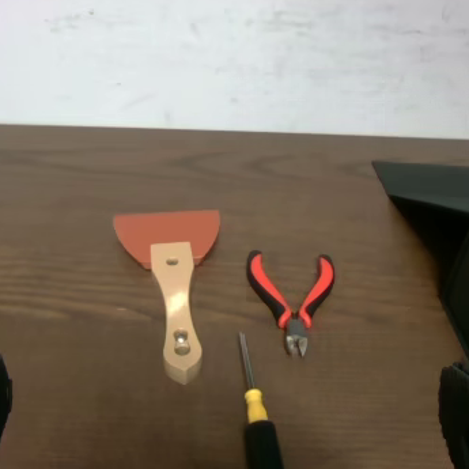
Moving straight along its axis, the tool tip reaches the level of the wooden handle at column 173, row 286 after 211 mm.
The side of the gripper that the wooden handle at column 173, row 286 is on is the left.
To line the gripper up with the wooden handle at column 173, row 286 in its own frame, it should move 41 mm left and 117 mm down.
